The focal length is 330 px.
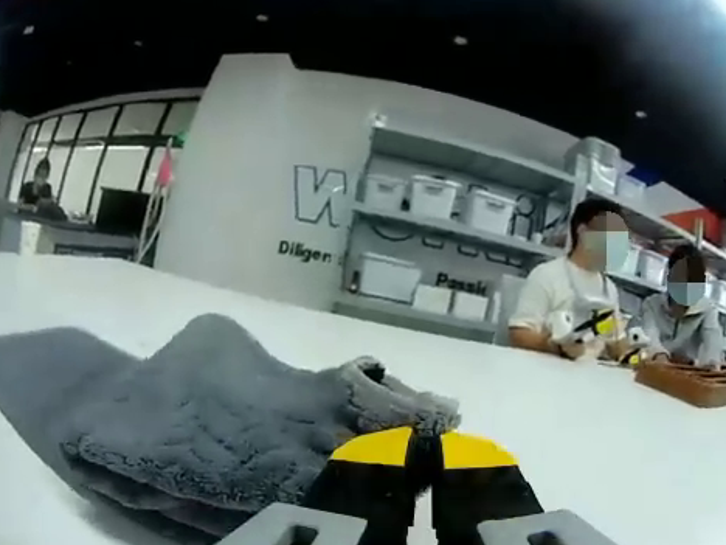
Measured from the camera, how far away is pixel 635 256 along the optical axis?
73.72 inches

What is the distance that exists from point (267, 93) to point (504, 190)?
2.252 m

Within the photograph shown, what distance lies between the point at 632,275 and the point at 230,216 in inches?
128.37

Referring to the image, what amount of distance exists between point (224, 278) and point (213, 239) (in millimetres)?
339

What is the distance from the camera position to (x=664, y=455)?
208 millimetres

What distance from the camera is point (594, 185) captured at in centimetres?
191.0

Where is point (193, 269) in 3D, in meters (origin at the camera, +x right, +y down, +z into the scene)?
(-1.475, -0.033, 2.570)

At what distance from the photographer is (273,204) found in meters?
2.612

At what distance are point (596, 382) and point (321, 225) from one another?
2.302m

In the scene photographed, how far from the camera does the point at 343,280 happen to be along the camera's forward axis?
253.6 centimetres

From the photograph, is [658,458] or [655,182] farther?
[655,182]

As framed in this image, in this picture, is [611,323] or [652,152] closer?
[611,323]

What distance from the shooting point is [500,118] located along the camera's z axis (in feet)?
8.342

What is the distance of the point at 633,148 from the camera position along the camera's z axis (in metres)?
2.266

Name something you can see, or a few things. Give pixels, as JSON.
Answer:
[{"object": "towel", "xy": [196, 399]}]

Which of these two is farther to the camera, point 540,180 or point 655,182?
point 655,182

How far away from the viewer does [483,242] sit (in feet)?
8.069

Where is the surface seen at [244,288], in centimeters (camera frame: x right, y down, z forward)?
(-99.8, 12.4, 262.9)
